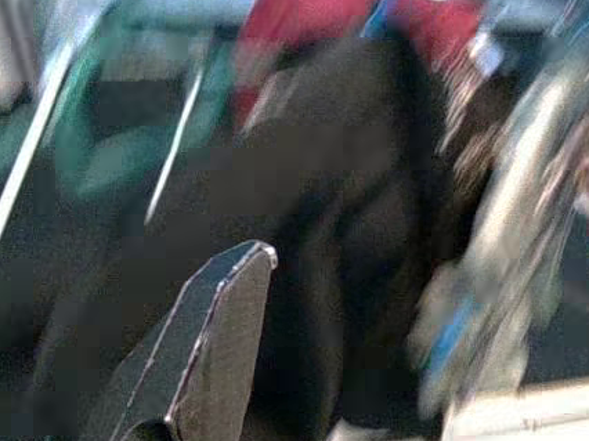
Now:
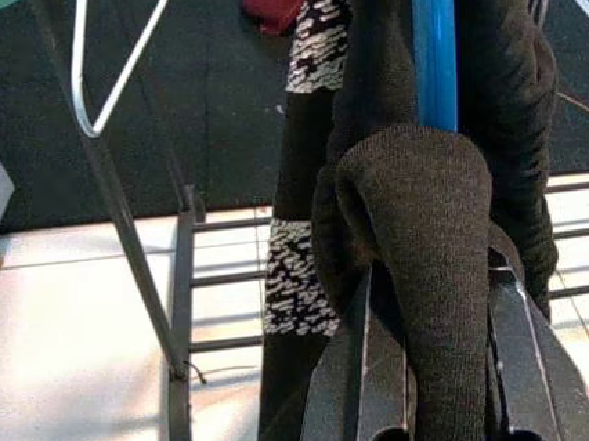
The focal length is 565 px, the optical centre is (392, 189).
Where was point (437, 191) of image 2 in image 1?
moved
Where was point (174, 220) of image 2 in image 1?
out of view
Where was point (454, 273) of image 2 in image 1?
moved
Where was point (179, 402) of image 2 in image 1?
out of view
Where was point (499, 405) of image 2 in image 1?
on the gripper
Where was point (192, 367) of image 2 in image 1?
out of view
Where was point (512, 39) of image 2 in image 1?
moved
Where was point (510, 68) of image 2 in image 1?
moved
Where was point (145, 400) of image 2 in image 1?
out of view
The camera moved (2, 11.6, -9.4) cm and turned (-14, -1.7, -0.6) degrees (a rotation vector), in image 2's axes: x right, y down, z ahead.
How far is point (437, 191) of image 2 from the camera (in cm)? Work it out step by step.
In image 1: it moved, so can't triangulate
Depth ≈ 8.0 cm
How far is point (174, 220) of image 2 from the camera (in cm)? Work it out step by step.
In image 1: out of view, so can't triangulate
Depth ≈ 106.5 cm
